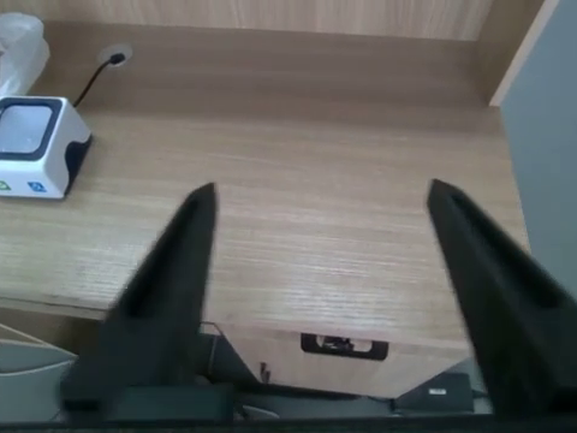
Q: Where in the image can you see a drawer latch?
A: x=341, y=347
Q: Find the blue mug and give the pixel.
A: Blue mug not found.
Q: Along the viewing direction, how far away is the point at x=10, y=389?
A: 41.7 inches.
Q: Point to the white barcode scanner, then give the depth in inches.
A: x=24, y=147, 18.1 inches
